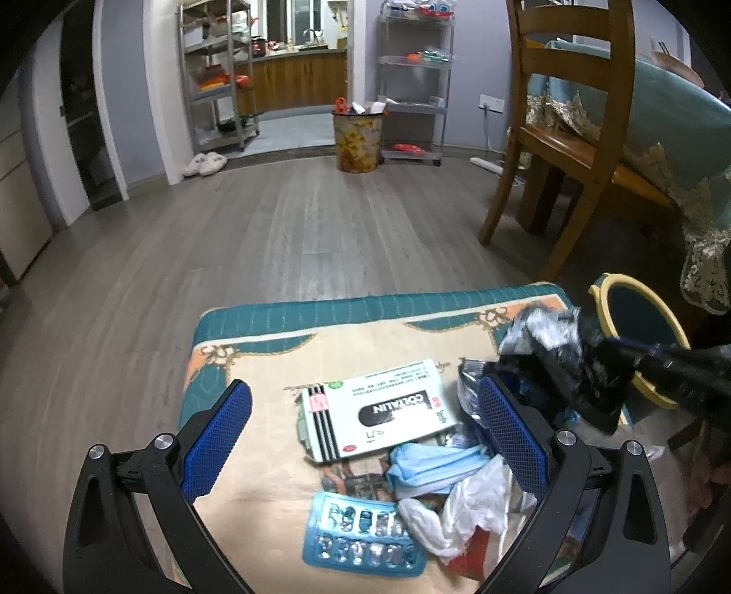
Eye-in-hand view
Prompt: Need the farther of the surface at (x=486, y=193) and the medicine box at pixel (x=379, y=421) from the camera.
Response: surface at (x=486, y=193)

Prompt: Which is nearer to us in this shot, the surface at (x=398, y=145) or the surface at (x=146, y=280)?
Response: surface at (x=146, y=280)

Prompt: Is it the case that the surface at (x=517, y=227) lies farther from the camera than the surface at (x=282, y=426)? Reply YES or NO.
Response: YES.

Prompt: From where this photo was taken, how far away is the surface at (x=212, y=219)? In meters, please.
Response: 0.943

